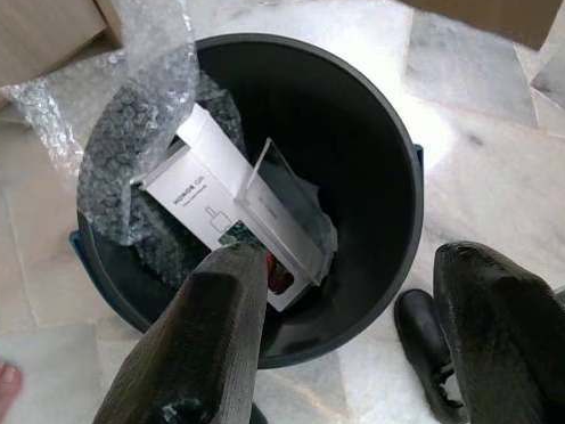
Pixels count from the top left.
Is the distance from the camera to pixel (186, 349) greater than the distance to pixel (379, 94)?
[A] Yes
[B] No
B

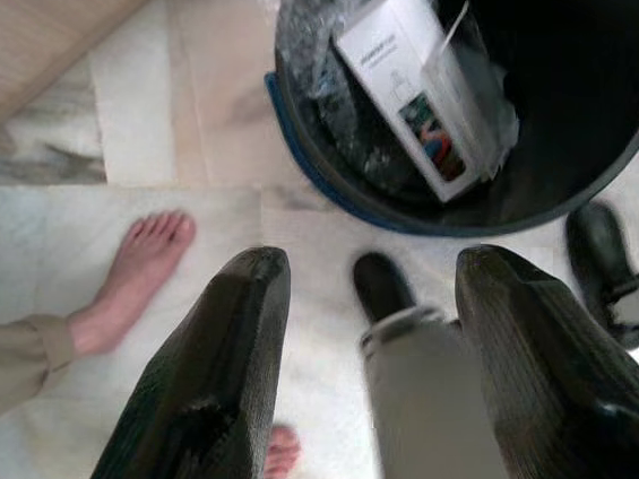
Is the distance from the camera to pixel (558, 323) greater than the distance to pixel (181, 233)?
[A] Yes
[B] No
B

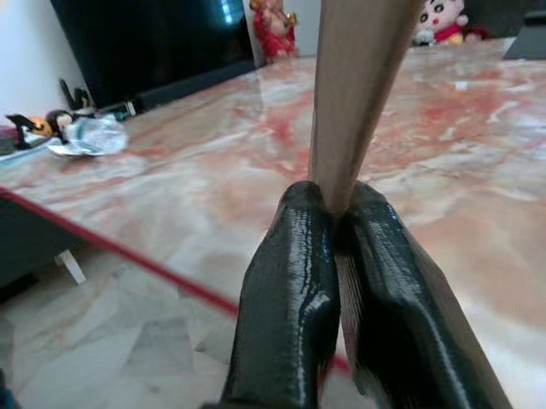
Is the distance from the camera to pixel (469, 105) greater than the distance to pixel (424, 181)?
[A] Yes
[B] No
A

